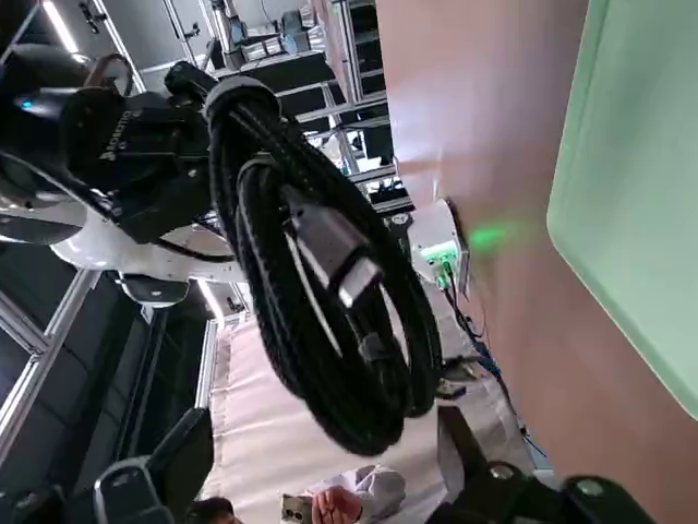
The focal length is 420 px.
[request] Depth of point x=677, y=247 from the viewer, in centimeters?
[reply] Approximately 32.5 cm.
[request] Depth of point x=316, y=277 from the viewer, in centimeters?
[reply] Approximately 14.0 cm.
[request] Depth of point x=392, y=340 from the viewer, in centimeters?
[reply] Approximately 14.8 cm.
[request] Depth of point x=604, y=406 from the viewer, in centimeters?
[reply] Approximately 49.6 cm.
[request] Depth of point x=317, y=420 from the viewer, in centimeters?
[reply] Approximately 13.9 cm.
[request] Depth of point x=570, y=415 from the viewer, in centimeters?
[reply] Approximately 59.2 cm.
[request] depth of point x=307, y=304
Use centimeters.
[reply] 13.6 cm from the camera.
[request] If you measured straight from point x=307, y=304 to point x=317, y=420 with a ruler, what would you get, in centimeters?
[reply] Somewhere around 3.9 cm.
